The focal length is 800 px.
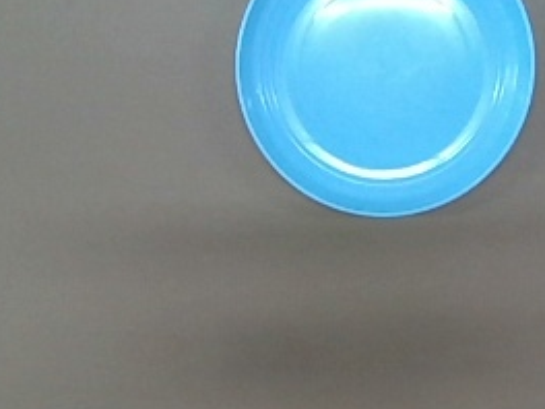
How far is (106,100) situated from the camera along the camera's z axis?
577 millimetres

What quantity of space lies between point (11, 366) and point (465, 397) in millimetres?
347

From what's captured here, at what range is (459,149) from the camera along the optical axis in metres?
0.544

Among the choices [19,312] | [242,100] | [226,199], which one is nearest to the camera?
[242,100]

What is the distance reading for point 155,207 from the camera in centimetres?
58.8

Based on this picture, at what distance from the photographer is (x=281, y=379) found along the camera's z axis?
603 mm

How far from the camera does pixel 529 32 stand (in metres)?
0.506

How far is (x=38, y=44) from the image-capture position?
57.4 cm

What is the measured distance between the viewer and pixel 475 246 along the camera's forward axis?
564mm

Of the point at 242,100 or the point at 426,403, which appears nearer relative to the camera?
the point at 242,100

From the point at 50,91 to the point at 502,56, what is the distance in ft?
1.032

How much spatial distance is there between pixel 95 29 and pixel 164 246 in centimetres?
16.0

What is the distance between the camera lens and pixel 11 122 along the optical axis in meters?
0.589

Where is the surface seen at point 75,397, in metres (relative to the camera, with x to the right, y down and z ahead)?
(-0.150, 0.149, 0.627)

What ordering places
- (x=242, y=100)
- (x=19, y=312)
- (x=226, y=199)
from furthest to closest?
(x=19, y=312) > (x=226, y=199) > (x=242, y=100)

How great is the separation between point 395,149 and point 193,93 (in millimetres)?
146

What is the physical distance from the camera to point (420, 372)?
0.588m

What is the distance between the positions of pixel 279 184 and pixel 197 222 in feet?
0.218

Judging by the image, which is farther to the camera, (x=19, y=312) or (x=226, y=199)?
(x=19, y=312)

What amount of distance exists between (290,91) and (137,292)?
188 mm

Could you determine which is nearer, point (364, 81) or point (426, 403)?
point (364, 81)

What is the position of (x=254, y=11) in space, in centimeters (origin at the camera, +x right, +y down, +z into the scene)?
(-1.1, -12.7, 53.2)

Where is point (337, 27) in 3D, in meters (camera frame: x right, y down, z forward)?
(0.045, -0.119, 0.541)
